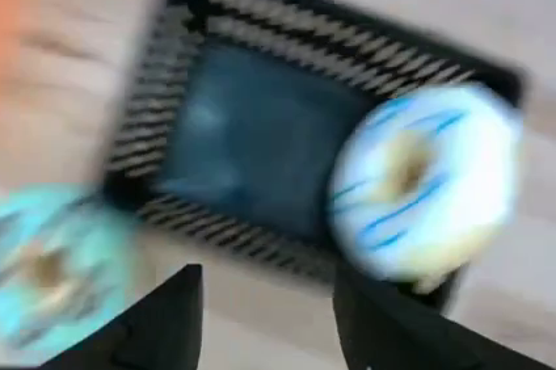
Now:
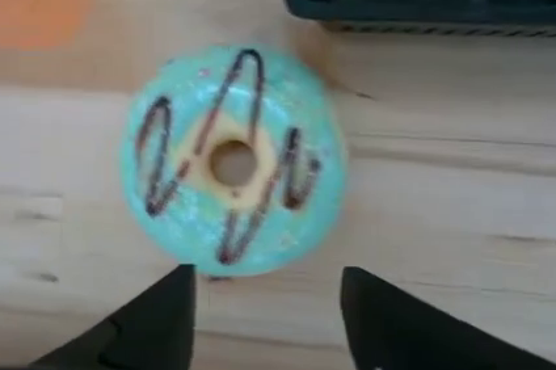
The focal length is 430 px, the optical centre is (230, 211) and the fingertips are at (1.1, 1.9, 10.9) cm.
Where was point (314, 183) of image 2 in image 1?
[102, 302]
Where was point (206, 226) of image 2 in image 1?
[11, 315]
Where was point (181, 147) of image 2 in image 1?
[13, 253]
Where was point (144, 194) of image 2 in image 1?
out of view
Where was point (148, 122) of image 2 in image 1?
out of view
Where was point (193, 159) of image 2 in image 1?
[21, 263]
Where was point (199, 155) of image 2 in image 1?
[27, 261]
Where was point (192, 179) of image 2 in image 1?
[17, 275]
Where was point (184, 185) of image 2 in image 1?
[9, 279]
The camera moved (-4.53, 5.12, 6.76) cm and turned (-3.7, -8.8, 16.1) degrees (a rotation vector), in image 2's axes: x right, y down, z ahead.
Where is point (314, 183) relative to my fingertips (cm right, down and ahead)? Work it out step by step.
In image 1: (102, 302)
Lens distortion: small
With the camera's turn undone = (102, 302) rotated by (3.7, 8.8, -16.1) degrees = (197, 293)
Disparity in x = 197 − 314 = -117 px
Pixels from centre = 197 − 230 = -33 px
Depth = (focal length × move right − pixels from centre × move ahead) / disparity = (430 × (-4.53) − (-33) × 6.76) / (-117) = (-1947.9 − (-223.08)) / (-117) = -1724.82 / (-117) = 14.7 cm
Right of the camera = (x − centre x) × depth / focal length = (314 − 230) × 14.7 / 430 = 2.9 cm
Down from the camera = (y − centre y) × depth / focal length = (183 − 211) × 14.7 / 430 = -1.0 cm
Offset = (right, down, depth) − fingertips = (2.9, -1.0, 14.7) − (1.1, 1.9, 10.9) = (1.8, -2.9, 3.8) cm
Would the fingertips close on that exact spot? no
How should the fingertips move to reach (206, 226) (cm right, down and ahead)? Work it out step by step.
In image 1: (11, 315)
Lens distortion: small
With the camera's turn undone = (11, 315) rotated by (3.7, 8.8, -16.1) degrees = (121, 325)
Disparity in y = 325 − 226 = 99 px
Pixels from centre = 325 − 211 = 114 px
Depth = (focal length × move down − pixels from centre × move ahead) / disparity = (430 × 5.12 − 114 × 6.76) / 99 = (2201.6 − 770.64) / 99 = 1430.96 / 99 = 14.5 cm
Right of the camera = (x − centre x) × depth / focal length = (206 − 230) × 14.5 / 430 = -0.8 cm
Down from the camera = (y − centre y) × depth / focal length = (226 − 211) × 14.5 / 430 = 0.5 cm
Offset = (right, down, depth) − fingertips = (-0.8, 0.5, 14.5) − (1.1, 1.9, 10.9) = (-1.9, -1.4, 3.6) cm
Would the fingertips close on that exact spot? no
